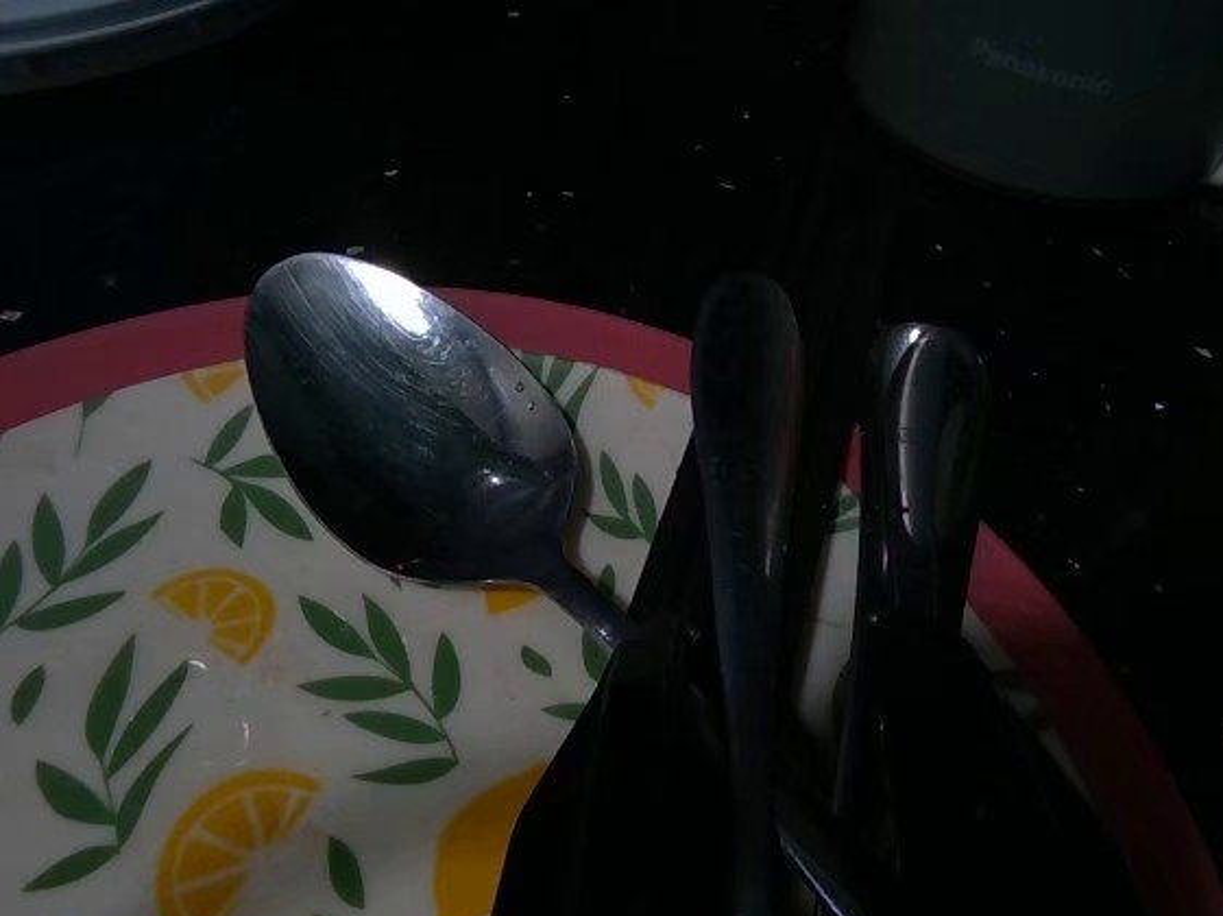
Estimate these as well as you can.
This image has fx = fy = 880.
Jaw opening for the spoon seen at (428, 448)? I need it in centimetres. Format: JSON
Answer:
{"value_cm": 3.9}
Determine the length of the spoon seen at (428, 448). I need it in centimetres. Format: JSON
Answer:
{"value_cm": 7.4}
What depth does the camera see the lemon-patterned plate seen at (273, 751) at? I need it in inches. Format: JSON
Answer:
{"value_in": 4.7}
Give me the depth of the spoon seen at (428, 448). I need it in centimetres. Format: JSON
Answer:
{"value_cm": 13.7}
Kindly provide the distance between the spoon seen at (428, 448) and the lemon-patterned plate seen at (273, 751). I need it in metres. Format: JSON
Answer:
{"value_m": 0.049}
